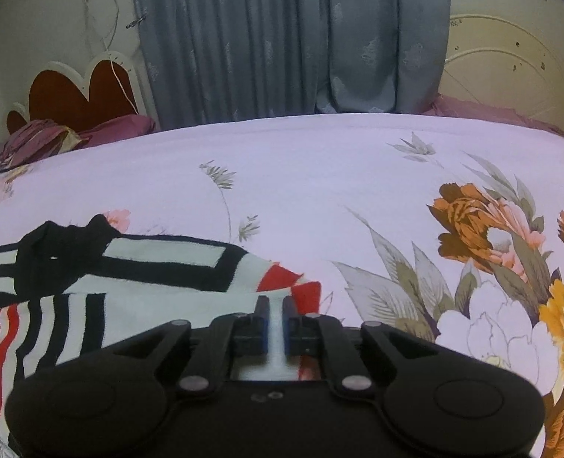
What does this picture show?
A black gripper is held over a bed with a floral sheet, where a striped piece of clothing lies, with a grey-blue curtain or cloth in the background.
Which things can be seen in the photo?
There is a striped garment, a floral bedsheet, a black gripper, a hanging grey-blue cloth, some bunched-up fabric and a headboard.
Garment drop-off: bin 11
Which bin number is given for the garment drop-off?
The garment drop-off is bin 11.
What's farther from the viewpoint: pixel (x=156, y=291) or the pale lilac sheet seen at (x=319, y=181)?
It's the pale lilac sheet seen at (x=319, y=181).
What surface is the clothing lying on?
A bed with a floral sheet
